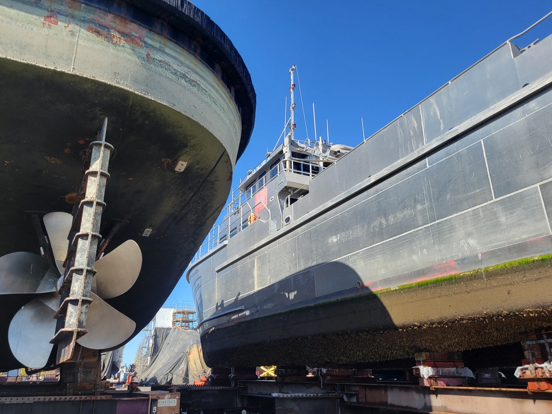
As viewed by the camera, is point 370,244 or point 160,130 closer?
point 160,130

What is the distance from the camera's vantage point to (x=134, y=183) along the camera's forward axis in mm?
5020

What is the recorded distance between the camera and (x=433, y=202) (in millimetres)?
5712

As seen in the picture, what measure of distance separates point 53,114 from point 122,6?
52.8 inches

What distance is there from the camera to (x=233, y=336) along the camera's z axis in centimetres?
1022

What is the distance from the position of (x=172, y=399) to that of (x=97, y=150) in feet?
10.6

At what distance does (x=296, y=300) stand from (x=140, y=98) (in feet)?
17.8

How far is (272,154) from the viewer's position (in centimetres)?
1245

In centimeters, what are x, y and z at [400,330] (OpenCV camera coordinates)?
(184, 182, 581)

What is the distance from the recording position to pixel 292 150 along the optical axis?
1167 centimetres

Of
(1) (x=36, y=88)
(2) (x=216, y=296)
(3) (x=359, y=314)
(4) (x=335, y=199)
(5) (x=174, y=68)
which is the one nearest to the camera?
(1) (x=36, y=88)

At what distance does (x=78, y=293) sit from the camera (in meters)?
3.44

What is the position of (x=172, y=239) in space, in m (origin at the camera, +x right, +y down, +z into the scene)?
(-1.81, 0.57, 6.77)

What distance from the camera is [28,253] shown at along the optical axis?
16.4 ft

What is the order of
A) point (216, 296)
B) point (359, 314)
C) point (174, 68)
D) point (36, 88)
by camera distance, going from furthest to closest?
point (216, 296) → point (359, 314) → point (174, 68) → point (36, 88)

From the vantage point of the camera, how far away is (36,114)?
3.87 m

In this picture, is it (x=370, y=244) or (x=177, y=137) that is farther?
(x=370, y=244)

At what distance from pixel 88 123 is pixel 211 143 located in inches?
55.0

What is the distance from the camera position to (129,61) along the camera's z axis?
13.2ft

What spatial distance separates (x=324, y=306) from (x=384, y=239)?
1802 mm

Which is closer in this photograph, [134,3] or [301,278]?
[134,3]

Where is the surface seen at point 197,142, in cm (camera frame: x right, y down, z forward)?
(-96, -78, 472)

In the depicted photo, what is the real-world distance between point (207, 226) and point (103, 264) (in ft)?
6.71
